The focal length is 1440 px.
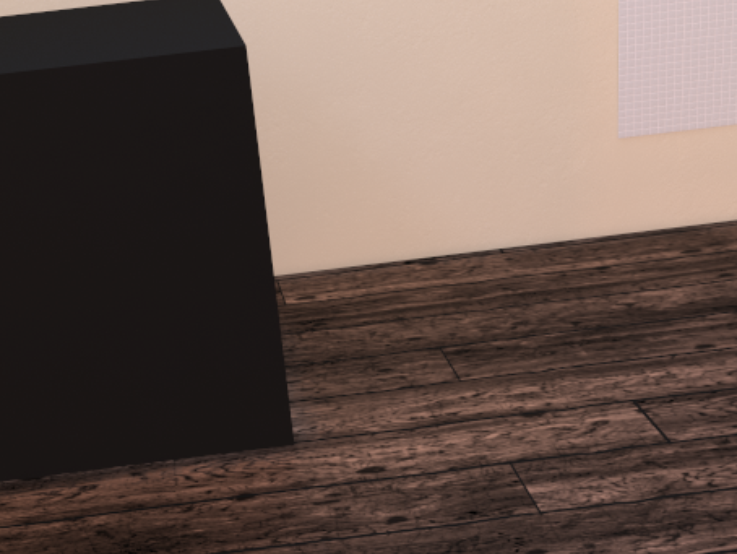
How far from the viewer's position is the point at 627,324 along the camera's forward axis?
331 cm

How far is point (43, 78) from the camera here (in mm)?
2480

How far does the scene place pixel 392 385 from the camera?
306 cm

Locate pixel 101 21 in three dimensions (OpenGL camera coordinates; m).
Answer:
(-0.54, 0.51, -2.98)

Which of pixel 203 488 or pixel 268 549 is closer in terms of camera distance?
pixel 268 549

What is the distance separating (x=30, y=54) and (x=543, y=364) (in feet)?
4.08

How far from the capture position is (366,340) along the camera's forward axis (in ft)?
10.9

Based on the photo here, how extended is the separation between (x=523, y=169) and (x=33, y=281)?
164 centimetres

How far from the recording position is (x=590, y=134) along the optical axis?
12.7ft

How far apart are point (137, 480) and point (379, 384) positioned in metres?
0.62

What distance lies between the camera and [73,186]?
2.55 meters

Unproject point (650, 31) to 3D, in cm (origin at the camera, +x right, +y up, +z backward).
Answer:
(70, 61, -379)

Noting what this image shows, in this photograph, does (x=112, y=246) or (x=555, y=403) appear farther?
(x=555, y=403)

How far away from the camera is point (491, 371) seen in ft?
10.2

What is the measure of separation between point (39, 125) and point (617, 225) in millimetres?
1910

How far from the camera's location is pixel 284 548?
2.41 meters

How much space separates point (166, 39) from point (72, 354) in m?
0.60

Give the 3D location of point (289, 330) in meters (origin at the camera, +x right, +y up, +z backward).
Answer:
(-0.19, -0.13, -3.43)

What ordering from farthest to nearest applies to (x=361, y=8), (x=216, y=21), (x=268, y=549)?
(x=361, y=8) > (x=216, y=21) > (x=268, y=549)

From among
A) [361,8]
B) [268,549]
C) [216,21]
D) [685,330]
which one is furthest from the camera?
[361,8]

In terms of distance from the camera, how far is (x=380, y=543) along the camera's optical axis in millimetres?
2400

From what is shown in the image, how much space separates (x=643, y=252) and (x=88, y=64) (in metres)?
1.79

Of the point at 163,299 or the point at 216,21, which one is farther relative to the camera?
the point at 216,21
